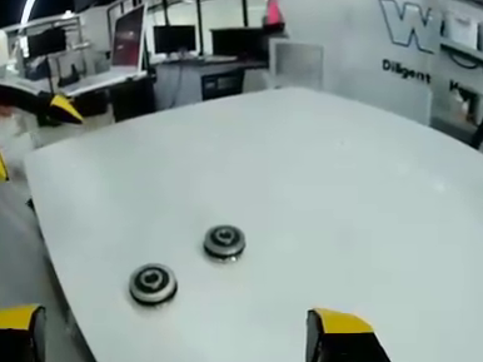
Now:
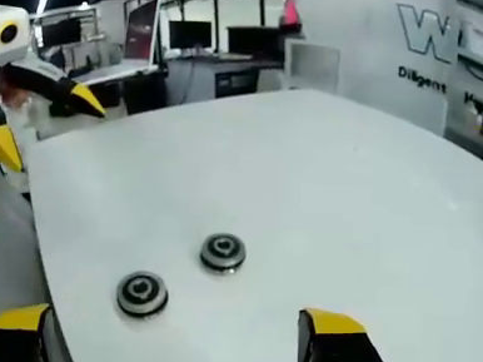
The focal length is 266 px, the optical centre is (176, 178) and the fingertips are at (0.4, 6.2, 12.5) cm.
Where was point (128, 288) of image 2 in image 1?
[140, 279]
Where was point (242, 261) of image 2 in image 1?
[242, 249]
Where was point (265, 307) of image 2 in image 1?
[268, 296]
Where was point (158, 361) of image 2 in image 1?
[173, 346]
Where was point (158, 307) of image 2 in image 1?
[168, 296]
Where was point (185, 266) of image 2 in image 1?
[190, 256]
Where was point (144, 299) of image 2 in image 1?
[155, 289]
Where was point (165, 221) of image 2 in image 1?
[167, 217]
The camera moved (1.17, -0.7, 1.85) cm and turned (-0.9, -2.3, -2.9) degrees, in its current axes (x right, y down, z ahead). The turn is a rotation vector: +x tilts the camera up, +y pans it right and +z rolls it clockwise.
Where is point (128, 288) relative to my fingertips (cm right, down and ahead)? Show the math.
Match in image 1: (140, 279)
Lens distortion: small
With the camera's turn undone = (140, 279) rotated by (0.9, 2.3, 2.9) degrees = (146, 272)
Shift in x = 146 - 128 = 18 px
Pixels from centre = 146 - 176 = -30 px
Depth = (focal length * move right - pixels from centre * move ahead) / shift = (266 * 1.17 - (-30) * 1.85) / 18 = (311.22 - (-55.5)) / 18 = 366.72 / 18 = 20.4 cm
Right of the camera ≈ -3.9 cm
Down from the camera ≈ 9.1 cm
From the fingertips = (right, down, depth) - fingertips = (-3.9, 9.1, 20.4) - (0.4, 6.2, 12.5) = (-4.3, 2.9, 7.9) cm
Would closing now pinch that exact spot? no
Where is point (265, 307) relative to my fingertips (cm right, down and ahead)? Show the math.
Match in image 1: (268, 296)
Lens distortion: too large to triangulate
Depth by eye ≈ 20.1 cm
Right of the camera ≈ 7.8 cm
Down from the camera ≈ 11.1 cm
From the fingertips = (right, down, depth) - fingertips = (7.8, 11.1, 20.1) - (0.4, 6.2, 12.5) = (7.4, 4.9, 7.6) cm
Would closing now pinch that exact spot? no
